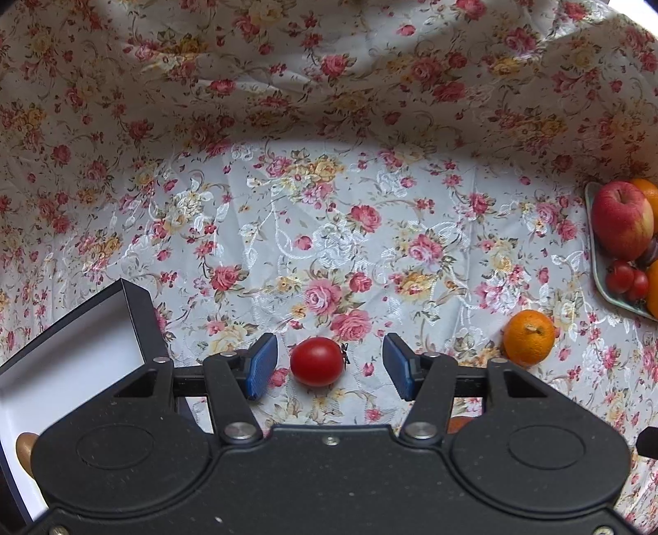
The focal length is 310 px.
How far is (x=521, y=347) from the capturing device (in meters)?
0.183

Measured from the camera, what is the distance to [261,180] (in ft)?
0.879

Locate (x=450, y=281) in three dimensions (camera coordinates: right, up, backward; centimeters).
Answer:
(9.3, -1.0, -22.9)

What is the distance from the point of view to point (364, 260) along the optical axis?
23.7 cm

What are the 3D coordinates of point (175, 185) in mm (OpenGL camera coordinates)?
(-158, 83, -273)

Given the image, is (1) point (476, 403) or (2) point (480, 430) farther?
(1) point (476, 403)

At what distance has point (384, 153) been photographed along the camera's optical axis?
0.274m

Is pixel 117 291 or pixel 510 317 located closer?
pixel 117 291

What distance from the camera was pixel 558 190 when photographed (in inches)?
10.15

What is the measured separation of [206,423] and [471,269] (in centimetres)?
24.0

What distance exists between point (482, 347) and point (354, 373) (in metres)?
0.100

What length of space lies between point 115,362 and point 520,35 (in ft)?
1.454

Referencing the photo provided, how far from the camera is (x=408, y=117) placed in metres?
0.269

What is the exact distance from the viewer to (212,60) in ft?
0.728

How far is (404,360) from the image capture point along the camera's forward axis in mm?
105

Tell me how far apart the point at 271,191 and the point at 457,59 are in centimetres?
20.2

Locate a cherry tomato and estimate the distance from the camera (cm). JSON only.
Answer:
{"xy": [317, 361], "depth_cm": 18.9}

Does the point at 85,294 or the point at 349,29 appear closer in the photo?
the point at 349,29

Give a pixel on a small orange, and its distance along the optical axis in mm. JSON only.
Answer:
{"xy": [529, 338], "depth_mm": 180}

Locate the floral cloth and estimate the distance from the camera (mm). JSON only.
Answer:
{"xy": [329, 206], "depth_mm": 255}
